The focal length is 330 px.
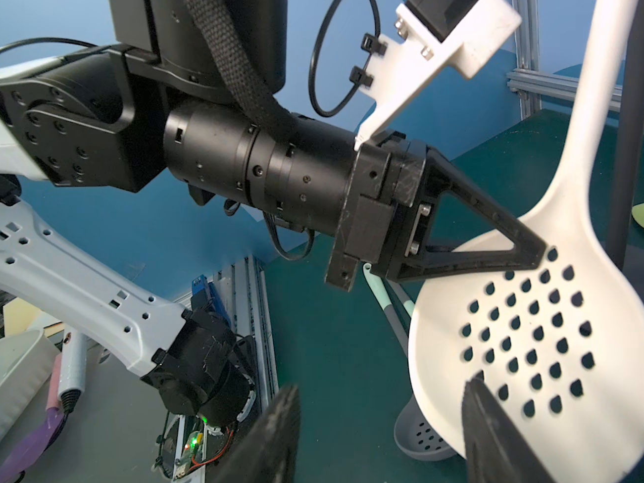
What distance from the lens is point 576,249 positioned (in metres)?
0.16

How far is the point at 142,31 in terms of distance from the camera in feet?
0.50

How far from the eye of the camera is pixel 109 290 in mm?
360

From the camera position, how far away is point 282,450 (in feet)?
0.28

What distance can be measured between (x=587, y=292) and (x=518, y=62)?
27.98 inches

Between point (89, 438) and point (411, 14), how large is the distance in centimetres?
67.3

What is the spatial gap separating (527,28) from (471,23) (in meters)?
0.68

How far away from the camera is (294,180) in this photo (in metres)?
0.17

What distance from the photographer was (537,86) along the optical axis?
626mm

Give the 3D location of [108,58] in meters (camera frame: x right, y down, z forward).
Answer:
(-0.108, -0.089, 0.183)

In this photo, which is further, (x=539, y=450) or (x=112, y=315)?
(x=112, y=315)

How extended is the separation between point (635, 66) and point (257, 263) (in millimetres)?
668

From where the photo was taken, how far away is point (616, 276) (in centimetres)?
14.4

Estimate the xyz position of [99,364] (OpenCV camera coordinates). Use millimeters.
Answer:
(-397, 205, 694)

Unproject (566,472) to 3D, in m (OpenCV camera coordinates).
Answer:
(0.107, 0.094, 0.138)

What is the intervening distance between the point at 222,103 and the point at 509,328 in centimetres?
18.7

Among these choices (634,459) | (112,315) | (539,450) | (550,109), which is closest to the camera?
(634,459)

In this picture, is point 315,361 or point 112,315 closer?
point 112,315

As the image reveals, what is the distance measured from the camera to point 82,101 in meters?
0.17

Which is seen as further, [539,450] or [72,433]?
[72,433]

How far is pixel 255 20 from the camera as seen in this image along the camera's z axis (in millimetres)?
143

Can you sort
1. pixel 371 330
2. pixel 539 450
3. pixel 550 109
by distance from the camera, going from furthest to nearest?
pixel 550 109
pixel 371 330
pixel 539 450

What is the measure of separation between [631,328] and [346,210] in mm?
143
